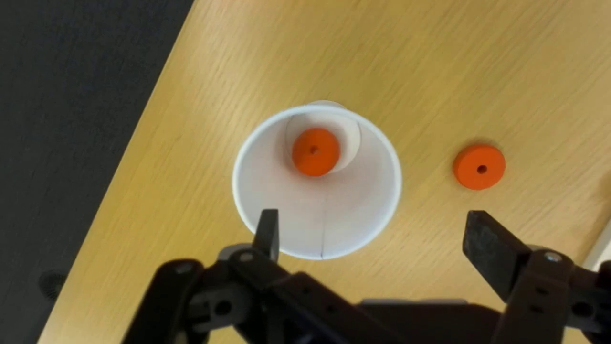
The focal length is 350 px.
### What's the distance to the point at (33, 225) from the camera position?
Approximately 1.322 m.

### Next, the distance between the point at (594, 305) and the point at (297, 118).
Approximately 0.208 m.

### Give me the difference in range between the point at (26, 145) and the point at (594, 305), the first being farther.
Approximately 1.083 m.

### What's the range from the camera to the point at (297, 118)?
Approximately 0.274 m.

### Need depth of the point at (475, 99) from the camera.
Approximately 0.263 m.

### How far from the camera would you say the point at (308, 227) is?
Approximately 0.220 m.

